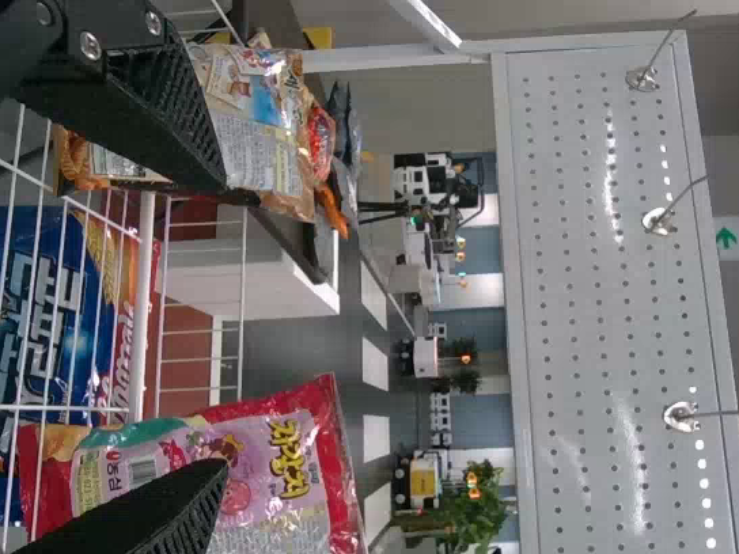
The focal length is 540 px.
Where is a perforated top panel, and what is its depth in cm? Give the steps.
Position in the image: (610, 327)
Endpoints: (508, 354), (728, 339)
Size in pixels = √((728 − 508)² + (354 − 339)²) = 221 px
Real size ≈ 19.5 cm
Depth = focal length × real size / size in pixels = 540 × 19.5 / 221 = 47.6 cm
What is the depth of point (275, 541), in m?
0.434
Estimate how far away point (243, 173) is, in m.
0.461
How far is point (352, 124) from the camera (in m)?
1.778
